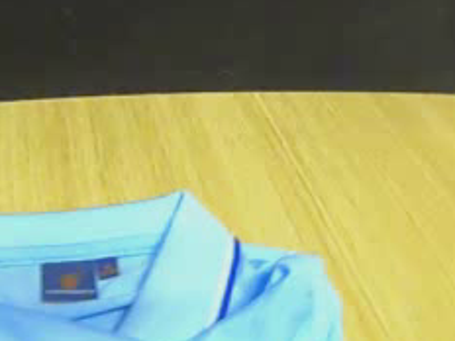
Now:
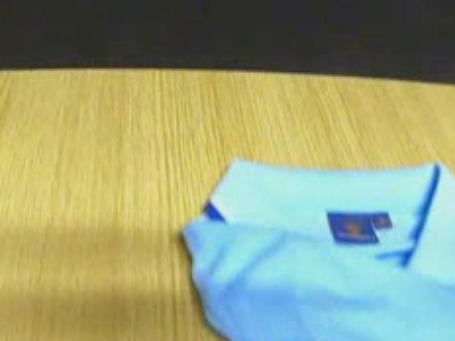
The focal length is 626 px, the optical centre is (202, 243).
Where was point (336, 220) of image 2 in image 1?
[51, 273]
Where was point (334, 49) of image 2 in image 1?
[74, 66]
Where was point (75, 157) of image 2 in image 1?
out of view
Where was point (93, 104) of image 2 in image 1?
out of view
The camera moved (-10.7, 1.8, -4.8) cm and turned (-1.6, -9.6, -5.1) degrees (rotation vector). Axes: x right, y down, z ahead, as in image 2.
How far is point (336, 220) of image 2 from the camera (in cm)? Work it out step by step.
Same point in image 1: (51, 273)
Lens distortion: too large to triangulate
Depth ≈ 35.8 cm
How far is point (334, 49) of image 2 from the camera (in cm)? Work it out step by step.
Same point in image 1: (74, 66)
Lens distortion: too large to triangulate
Depth ≈ 45.3 cm
